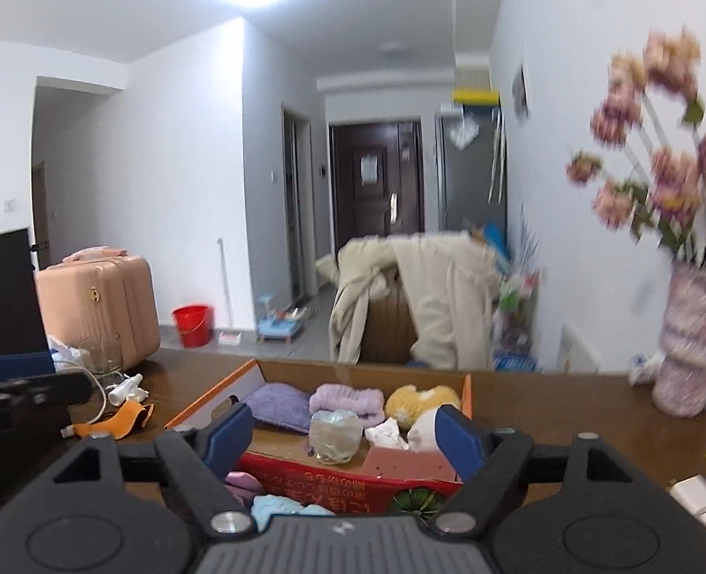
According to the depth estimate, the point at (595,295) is 1.06 metres from the camera.
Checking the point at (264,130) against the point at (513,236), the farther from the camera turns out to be the point at (264,130).
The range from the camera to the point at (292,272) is 3.92 metres.
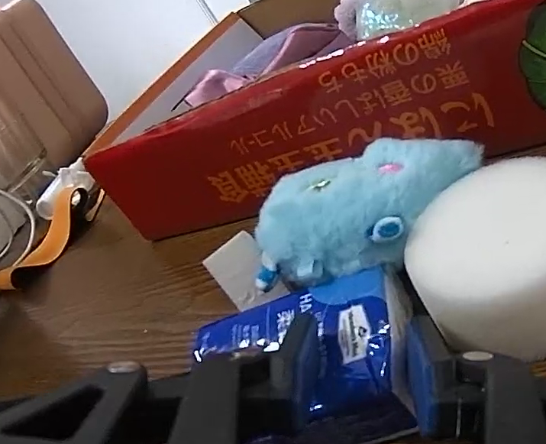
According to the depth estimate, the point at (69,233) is 0.48 metres from the camera.
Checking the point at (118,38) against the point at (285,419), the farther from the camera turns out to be the point at (118,38).
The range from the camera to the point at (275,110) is 0.25 metres.
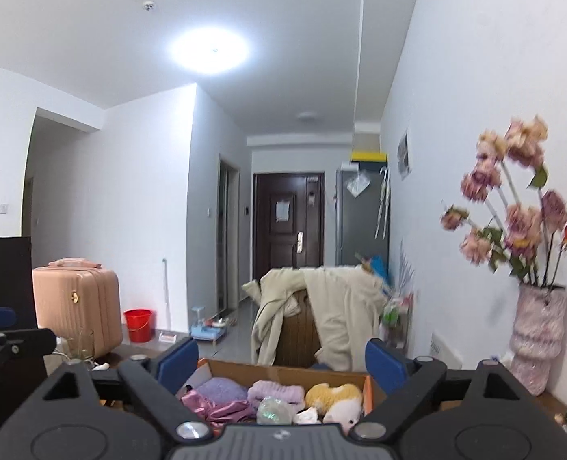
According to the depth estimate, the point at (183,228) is 2.87 metres from the camera.
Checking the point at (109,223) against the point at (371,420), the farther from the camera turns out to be the point at (109,223).
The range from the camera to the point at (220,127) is 3.67 metres.
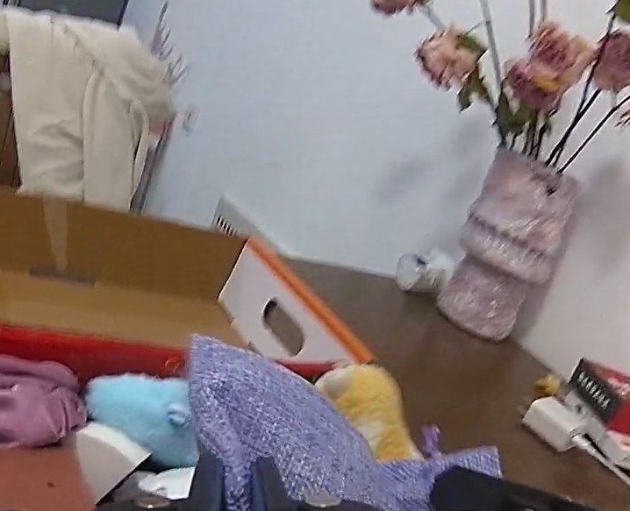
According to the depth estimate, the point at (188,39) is 2.12 metres from the camera.
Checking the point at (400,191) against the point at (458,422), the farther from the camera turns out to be the point at (400,191).
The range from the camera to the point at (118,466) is 0.29 metres.
